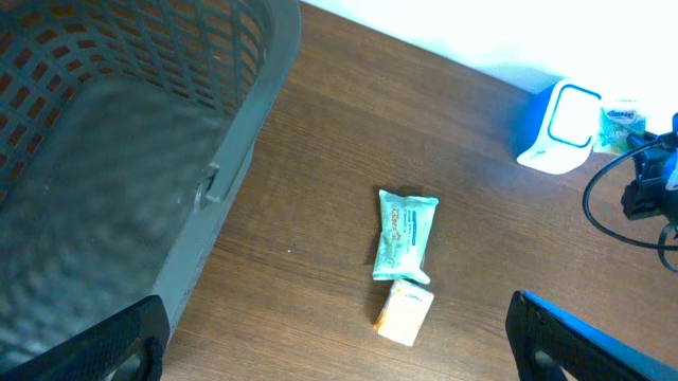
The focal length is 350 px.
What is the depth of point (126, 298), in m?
0.42
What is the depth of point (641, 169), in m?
0.40
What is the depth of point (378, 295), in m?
0.48
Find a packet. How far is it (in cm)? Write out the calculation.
Position in the image: (408, 212)
Endpoints: (402, 277), (408, 197)
Size in pixels = √((408 - 402)² + (277 - 197)²) = 80 px
Actual size ≈ 11.4 cm
Distance = focal length · actual size / size in pixels = 350 · 11.4 / 80 = 49.9 cm
